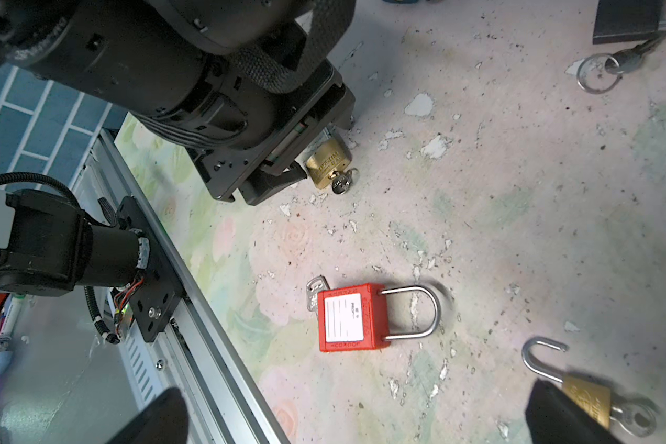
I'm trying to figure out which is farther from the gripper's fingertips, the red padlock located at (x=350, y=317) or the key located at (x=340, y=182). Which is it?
key
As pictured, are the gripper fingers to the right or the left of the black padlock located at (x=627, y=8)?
left
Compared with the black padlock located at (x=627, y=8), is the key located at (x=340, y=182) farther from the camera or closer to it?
farther
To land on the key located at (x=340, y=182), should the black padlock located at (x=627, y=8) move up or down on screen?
down
